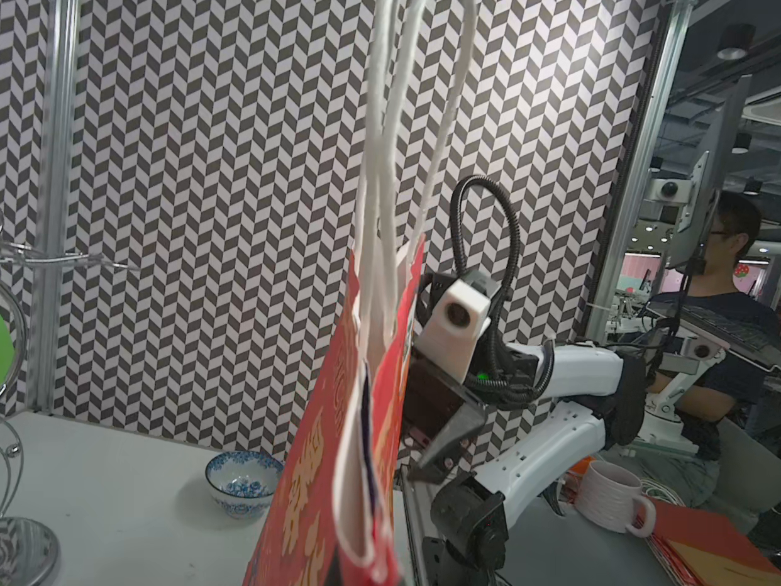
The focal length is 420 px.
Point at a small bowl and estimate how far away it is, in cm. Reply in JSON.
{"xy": [239, 473], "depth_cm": 66.0}
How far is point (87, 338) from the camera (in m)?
0.82
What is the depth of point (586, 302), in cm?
79.3
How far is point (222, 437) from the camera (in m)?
0.85
